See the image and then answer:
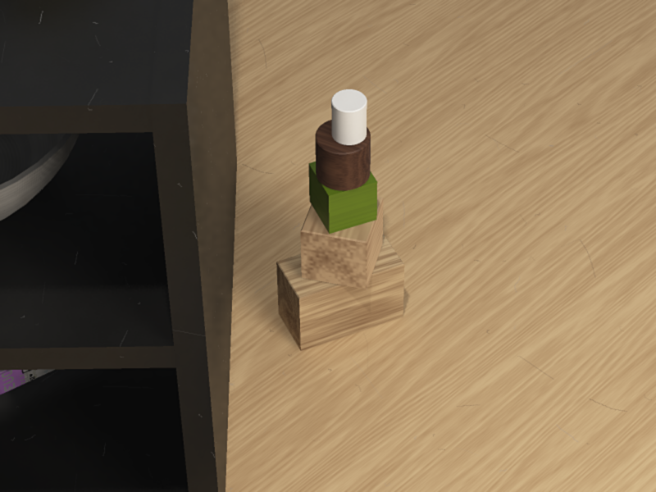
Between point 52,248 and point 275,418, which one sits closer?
point 52,248

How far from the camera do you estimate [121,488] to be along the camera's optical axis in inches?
38.18

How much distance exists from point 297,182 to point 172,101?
1.352ft

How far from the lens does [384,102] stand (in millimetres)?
1209

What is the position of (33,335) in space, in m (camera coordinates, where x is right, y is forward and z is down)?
(-0.134, 0.852, 0.041)

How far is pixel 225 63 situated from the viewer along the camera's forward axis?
3.452ft

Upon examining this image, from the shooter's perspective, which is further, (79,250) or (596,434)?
(596,434)

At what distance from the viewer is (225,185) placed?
3.363ft

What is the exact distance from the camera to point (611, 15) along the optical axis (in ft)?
4.17

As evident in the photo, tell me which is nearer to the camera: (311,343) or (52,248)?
(52,248)

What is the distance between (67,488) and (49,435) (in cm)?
3.8

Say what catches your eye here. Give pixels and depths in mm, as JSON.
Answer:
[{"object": "cylinder", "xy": [348, 116], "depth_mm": 962}]

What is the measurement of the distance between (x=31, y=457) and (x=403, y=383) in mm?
208

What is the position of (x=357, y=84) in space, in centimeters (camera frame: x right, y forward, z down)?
(1.9, 122.3, -10.6)

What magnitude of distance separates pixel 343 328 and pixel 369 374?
0.03 m

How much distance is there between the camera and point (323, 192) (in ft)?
3.27

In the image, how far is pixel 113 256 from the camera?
34.97 inches

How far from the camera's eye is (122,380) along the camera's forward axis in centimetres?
102.2
